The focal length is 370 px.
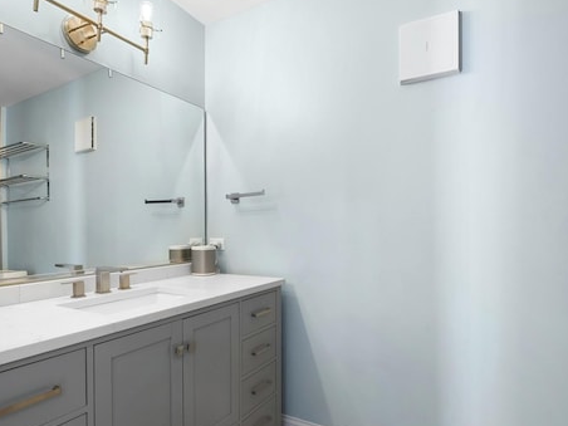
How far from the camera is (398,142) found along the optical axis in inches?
67.0

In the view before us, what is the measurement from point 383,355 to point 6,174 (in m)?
1.70

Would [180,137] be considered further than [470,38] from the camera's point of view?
Yes

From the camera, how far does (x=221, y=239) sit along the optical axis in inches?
86.4

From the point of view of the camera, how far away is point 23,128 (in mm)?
1373

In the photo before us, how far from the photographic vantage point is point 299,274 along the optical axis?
193 cm

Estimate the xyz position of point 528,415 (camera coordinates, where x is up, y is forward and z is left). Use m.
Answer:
(-0.77, 1.42, -0.93)

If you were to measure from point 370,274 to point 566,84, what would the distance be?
1026mm

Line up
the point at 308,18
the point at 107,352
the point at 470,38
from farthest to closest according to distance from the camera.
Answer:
the point at 308,18, the point at 470,38, the point at 107,352

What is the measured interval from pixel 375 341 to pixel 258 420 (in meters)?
0.65

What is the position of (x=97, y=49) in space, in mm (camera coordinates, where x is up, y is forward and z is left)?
(729, 1676, 839)

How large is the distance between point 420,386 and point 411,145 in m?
1.05

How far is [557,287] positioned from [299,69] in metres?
1.49

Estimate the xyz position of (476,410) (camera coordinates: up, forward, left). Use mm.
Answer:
(-801, 1506, -778)

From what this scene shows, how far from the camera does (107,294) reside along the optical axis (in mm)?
1517

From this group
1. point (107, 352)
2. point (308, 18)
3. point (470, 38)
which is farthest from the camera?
point (308, 18)

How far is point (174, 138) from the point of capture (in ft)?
6.89

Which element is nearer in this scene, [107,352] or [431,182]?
[107,352]

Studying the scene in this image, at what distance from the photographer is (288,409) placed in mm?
1938

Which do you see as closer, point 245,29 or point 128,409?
point 128,409

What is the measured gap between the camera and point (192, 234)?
218 centimetres

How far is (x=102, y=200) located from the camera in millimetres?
1691

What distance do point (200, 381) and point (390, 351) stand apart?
0.86 meters
